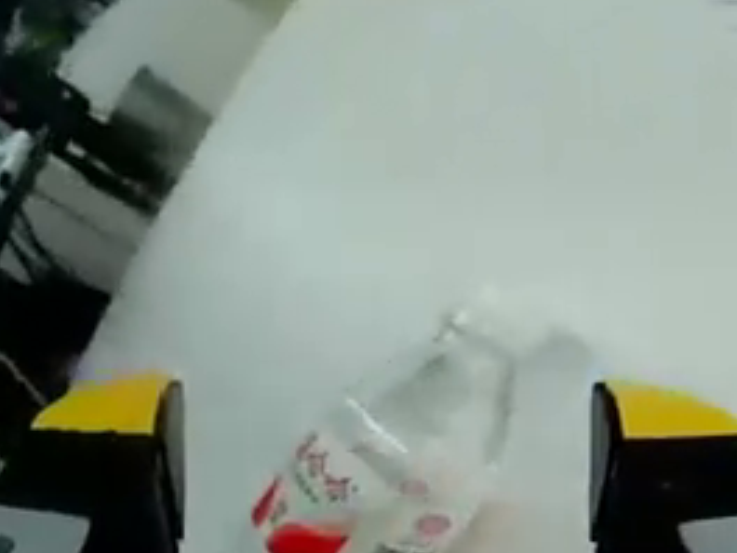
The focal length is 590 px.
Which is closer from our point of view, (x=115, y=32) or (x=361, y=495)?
(x=361, y=495)

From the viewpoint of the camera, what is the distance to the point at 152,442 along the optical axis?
8.8 cm

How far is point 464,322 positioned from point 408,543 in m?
0.070

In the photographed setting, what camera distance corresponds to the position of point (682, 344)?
0.167m

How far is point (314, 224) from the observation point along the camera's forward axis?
0.346 meters

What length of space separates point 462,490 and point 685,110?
15.7cm

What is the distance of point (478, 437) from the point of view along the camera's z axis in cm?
16.3

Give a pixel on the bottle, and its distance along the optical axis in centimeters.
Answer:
[383, 490], 16.2 centimeters

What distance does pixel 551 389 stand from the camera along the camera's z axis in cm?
19.5

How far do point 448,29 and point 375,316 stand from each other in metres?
0.186

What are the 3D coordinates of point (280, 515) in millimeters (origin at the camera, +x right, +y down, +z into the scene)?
(-27, 77, 176)

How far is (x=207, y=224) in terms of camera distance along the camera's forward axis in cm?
45.1

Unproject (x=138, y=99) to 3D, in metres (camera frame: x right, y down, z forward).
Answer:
(-0.715, -0.517, 1.664)

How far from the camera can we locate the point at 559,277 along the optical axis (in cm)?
21.1

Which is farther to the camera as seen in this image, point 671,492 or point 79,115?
point 79,115

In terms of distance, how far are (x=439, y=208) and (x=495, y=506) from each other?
0.466 feet

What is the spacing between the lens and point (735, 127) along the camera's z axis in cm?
17.7
